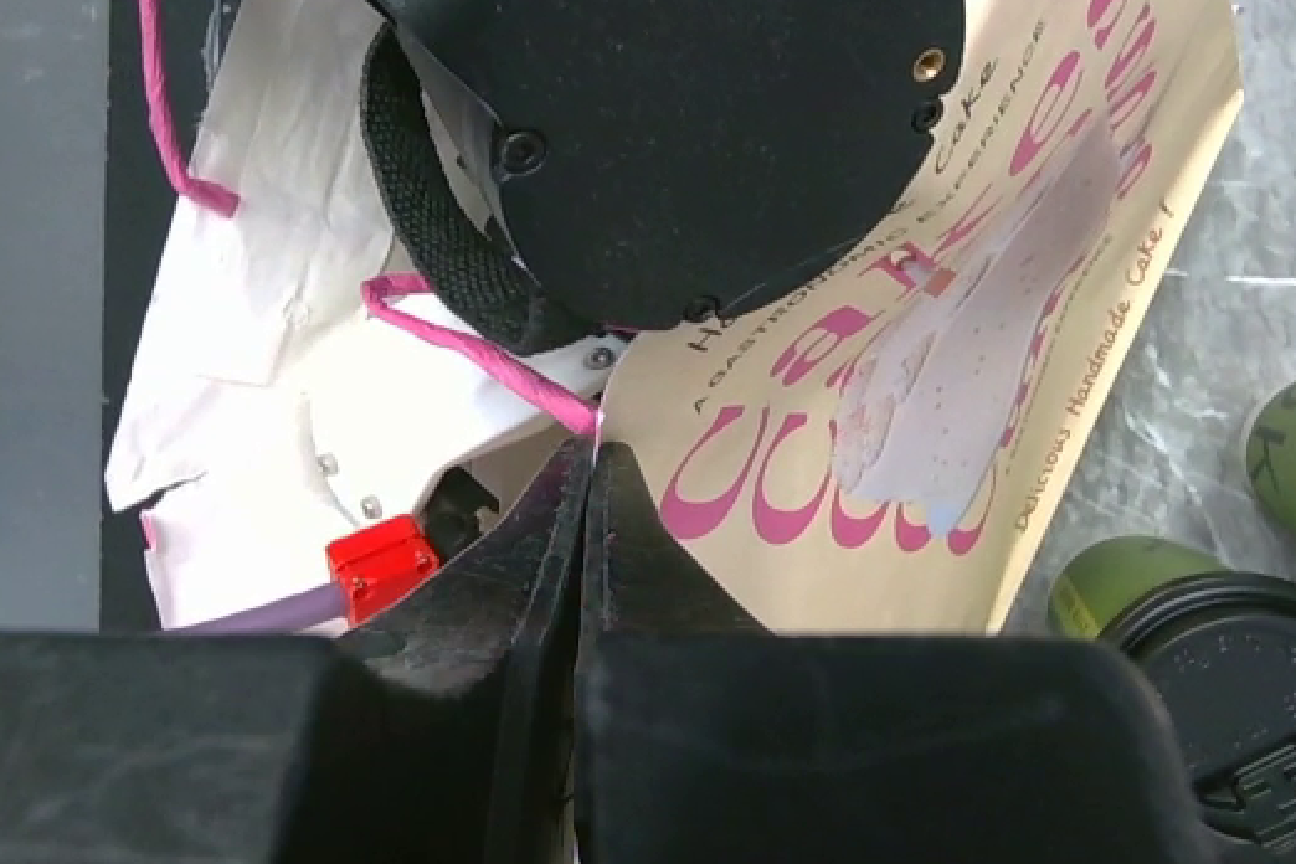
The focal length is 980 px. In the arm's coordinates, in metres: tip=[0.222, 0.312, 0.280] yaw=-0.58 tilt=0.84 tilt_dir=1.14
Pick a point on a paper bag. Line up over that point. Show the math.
Paper bag: at (810, 492)
Spot straight below the gripper: (729, 357)
Gap right in the image ≈ 0.033 m
Gap up in the image ≈ -0.013 m
Image right, in the arm's axes = (cos(yaw), sin(yaw)) = (cos(-0.58), sin(-0.58)) = (0.836, -0.548)
Image up, in the arm's axes = (-sin(yaw), cos(yaw)) = (0.548, 0.836)
Move = gap right × image right + gap up × image up = 0.033 × (0.836, -0.548) + (-0.013) × (0.548, 0.836) = (0.020, -0.029) m
New position = tip + move = (0.222, 0.312) + (0.020, -0.029) = (0.242, 0.283) m
Length of the move = √(0.020² + (-0.029)²) = 0.035 m
Lined up to begin with (within 0.02 m)? 0.035 ≥ 0.02, so no
